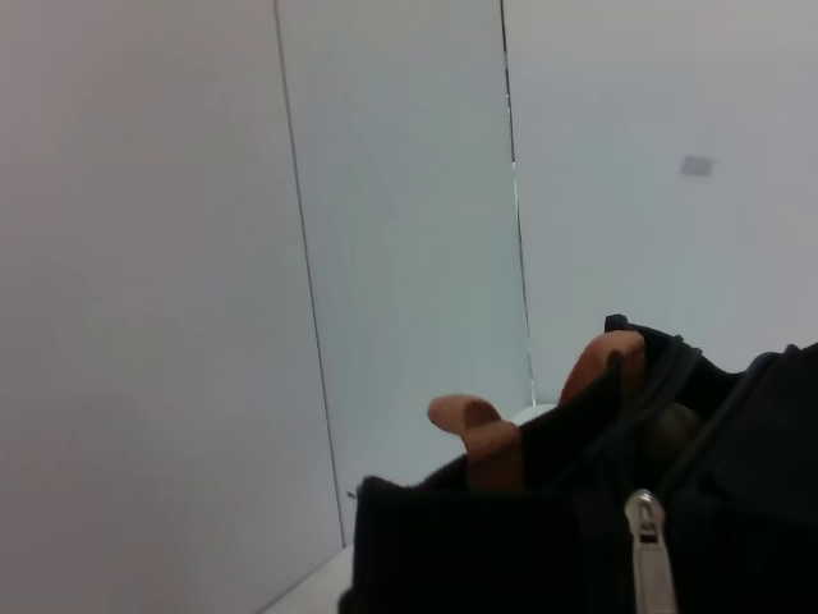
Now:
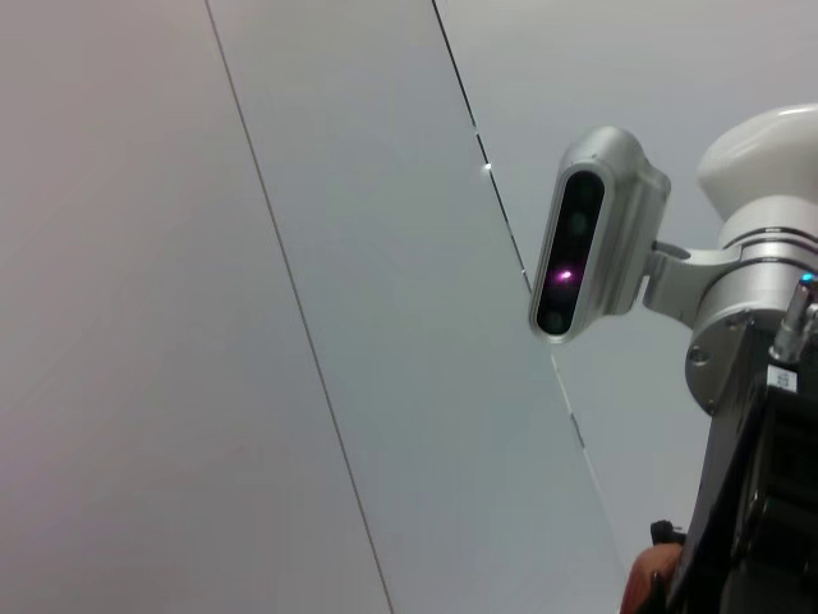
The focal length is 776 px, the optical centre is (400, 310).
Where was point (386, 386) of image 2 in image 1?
[349, 153]
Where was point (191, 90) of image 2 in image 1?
out of view
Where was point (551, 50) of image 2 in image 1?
out of view
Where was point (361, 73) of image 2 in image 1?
out of view
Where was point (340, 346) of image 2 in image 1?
[309, 97]
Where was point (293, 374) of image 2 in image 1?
[256, 114]
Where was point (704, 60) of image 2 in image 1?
out of view
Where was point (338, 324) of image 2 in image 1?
[311, 72]
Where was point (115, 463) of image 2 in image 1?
[57, 159]
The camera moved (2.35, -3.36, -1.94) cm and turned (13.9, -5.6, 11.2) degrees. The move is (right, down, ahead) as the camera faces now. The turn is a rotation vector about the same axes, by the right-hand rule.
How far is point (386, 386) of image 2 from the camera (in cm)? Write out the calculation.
Match in image 1: (349, 153)
Lens distortion: small
Without the rotation = (349, 153) rotated by (-13.9, 5.6, -11.2) degrees = (414, 348)
Parallax in y = 348 - 386 = -38 px
Pixels from centre = 348 - 310 = 38 px
Depth = (focal length * move down - pixels from centre * move ahead) / parallax = (776 * (-3.36) - 38 * (-1.94)) / (-38) = (-2607.36 - (-73.72)) / (-38) = -2533.64 / (-38) = 66.7 cm
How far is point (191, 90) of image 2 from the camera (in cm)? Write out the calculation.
Match in image 1: out of view, so can't triangulate
Estimated depth ~ 59.7 cm
